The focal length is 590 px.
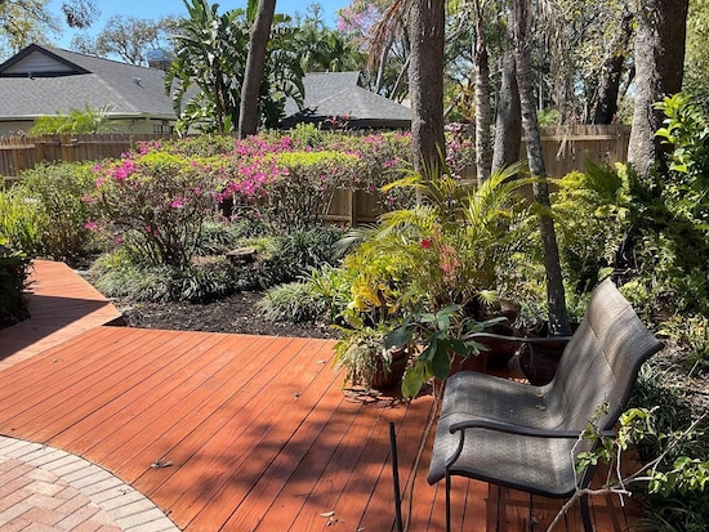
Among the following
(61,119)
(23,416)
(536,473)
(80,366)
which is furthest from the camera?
(61,119)

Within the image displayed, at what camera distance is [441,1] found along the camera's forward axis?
5797 millimetres

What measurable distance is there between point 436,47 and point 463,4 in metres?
0.53

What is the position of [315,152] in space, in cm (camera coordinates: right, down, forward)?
(-56, -162, 832)

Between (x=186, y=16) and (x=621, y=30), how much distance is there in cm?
1224

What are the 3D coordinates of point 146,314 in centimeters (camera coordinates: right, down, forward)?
(-218, 51, 610)

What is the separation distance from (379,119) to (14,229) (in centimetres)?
1149

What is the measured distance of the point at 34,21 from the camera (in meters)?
34.9

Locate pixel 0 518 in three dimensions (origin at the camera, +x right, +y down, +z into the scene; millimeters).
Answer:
(-1654, 1180, 2710)

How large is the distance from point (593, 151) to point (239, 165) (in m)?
6.64

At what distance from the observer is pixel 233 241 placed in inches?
329

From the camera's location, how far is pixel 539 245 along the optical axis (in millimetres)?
4874

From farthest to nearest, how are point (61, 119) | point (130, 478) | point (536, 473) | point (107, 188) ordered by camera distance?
1. point (61, 119)
2. point (107, 188)
3. point (130, 478)
4. point (536, 473)

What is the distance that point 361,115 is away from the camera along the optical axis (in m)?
17.8

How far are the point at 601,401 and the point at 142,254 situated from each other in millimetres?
6318

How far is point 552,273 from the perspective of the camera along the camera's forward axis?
402 centimetres

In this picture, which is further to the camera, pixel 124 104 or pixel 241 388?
pixel 124 104

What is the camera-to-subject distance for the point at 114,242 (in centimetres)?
771

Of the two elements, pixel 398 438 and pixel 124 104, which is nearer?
pixel 398 438

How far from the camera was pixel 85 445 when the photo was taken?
3378mm

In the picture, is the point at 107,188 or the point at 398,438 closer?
the point at 398,438

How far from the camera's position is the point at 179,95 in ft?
56.3

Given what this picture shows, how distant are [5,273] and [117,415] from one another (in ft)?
8.85
